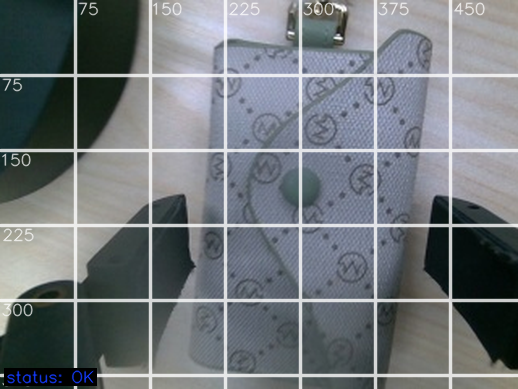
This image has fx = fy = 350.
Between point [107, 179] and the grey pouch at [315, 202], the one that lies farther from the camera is point [107, 179].
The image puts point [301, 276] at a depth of 9.5cm.
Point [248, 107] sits 9.9cm from the camera.
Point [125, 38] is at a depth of 11.7cm.
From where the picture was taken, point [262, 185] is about 9.5cm away.
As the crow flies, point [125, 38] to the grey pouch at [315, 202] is 8.3cm.
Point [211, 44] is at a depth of 12.1cm.
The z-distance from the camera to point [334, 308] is 9.5cm.
